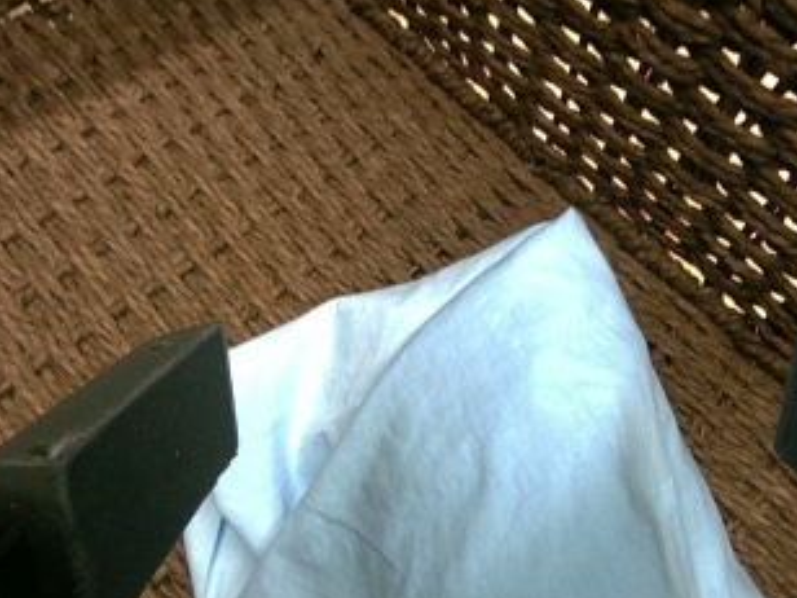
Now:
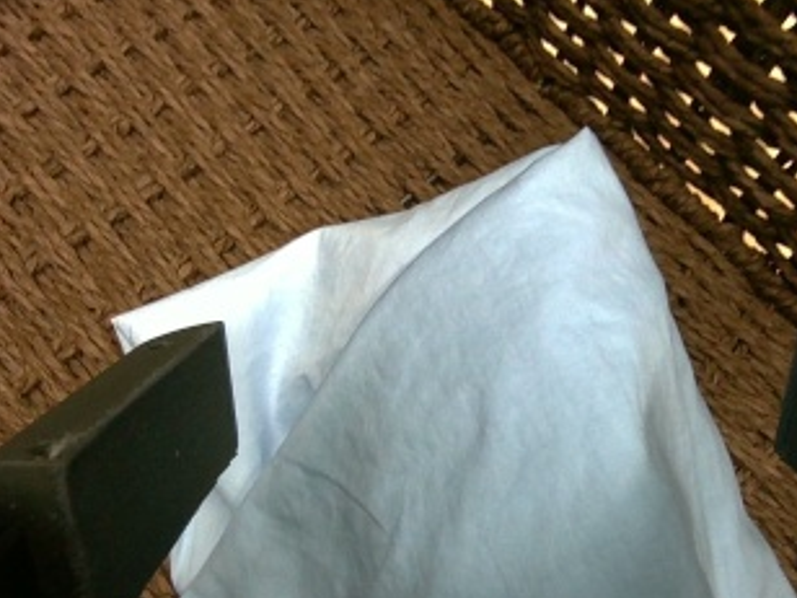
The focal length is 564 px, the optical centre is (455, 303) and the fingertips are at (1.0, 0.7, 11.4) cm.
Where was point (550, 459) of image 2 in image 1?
[543, 502]
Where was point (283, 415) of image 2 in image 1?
[303, 469]
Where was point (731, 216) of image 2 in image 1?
[709, 280]
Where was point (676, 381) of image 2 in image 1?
[659, 433]
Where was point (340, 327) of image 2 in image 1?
[355, 388]
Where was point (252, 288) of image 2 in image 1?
[274, 353]
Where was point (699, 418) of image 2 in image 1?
[684, 467]
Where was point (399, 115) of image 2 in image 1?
[406, 195]
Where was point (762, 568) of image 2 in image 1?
out of view
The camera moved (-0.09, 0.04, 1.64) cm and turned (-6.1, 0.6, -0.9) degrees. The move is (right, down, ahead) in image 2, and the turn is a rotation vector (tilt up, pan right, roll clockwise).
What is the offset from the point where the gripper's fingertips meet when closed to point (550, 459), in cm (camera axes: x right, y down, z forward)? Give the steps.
In image 1: (543, 502)
Lens distortion: small
Without the rotation = (543, 502) rotated by (6.1, -0.6, 0.9) degrees = (532, 438)
Parallax in y = 438 - 459 = -21 px
Pixels from centre = 438 - 303 = 135 px
Depth = (focal length · move down - pixels from centre · move ahead) / parallax = (564 · 0.04 - 135 · 1.64) / (-21) = (22.56 - 221.4) / (-21) = -198.84 / (-21) = 9.5 cm
Right of the camera = (x - centre x) · depth / focal length = (550 - 455) · 9.5 / 564 = 1.6 cm
Down from the camera = (y - centre y) · depth / focal length = (459 - 303) · 9.5 / 564 = 2.6 cm
From the fingertips = (right, down, depth) - fingertips = (1.6, 2.6, 9.5) - (1.0, 0.7, 11.4) = (0.6, 1.9, -1.9) cm
Would the fingertips close on that exact spot? maybe
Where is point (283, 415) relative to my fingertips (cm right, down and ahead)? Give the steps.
In image 1: (303, 469)
Lens distortion: small
Without the rotation = (303, 469) rotated by (6.1, -0.6, 0.9) degrees = (298, 404)
Parallax in x = 298 - 283 = 15 px
Pixels from centre = 298 - 455 = -157 px
Depth = (focal length · move right - pixels from centre · move ahead) / parallax = (564 · (-0.09) - (-157) · 1.64) / 15 = (-50.76 - (-257.48)) / 15 = 206.72 / 15 = 13.8 cm
Right of the camera = (x - centre x) · depth / focal length = (283 - 455) · 13.8 / 564 = -4.2 cm
Down from the camera = (y - centre y) · depth / focal length = (415 - 303) · 13.8 / 564 = 2.7 cm
From the fingertips = (right, down, depth) - fingertips = (-4.2, 2.7, 13.8) - (1.0, 0.7, 11.4) = (-5.2, 2.0, 2.4) cm
Would the fingertips close on that exact spot? no
